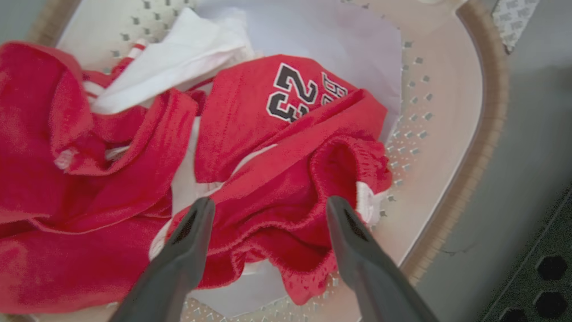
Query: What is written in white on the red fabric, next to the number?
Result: The printing on the red fabric is black, not white.
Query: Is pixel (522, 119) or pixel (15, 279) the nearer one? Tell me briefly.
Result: Going with pixel (15, 279).
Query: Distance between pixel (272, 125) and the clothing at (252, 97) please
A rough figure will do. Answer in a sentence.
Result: They're about 2 cm apart.
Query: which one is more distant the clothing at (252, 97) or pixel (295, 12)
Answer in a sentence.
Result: The more distant is pixel (295, 12).
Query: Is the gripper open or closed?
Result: Open
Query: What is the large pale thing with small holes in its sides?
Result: A laundry basket
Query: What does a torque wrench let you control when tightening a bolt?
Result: How much turning force is applied
